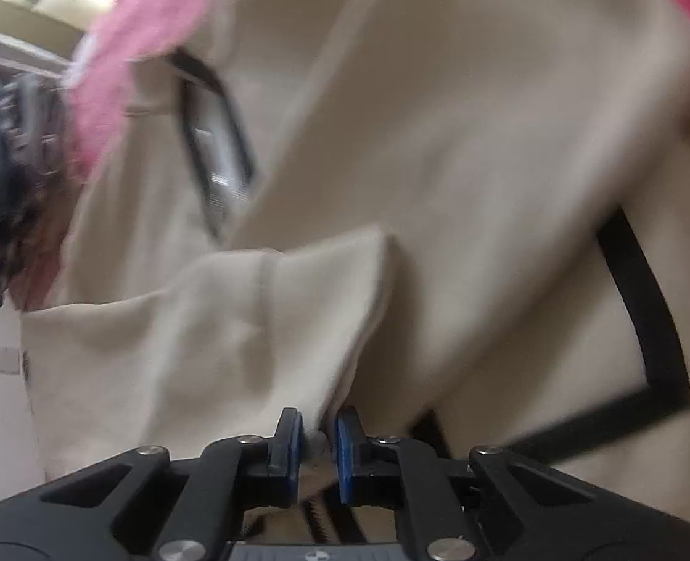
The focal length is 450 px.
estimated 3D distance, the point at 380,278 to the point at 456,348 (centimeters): 3.9
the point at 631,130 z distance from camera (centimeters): 13.2
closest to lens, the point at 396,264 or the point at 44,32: point at 396,264
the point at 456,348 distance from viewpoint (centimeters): 16.7
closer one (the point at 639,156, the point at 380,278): point at 639,156
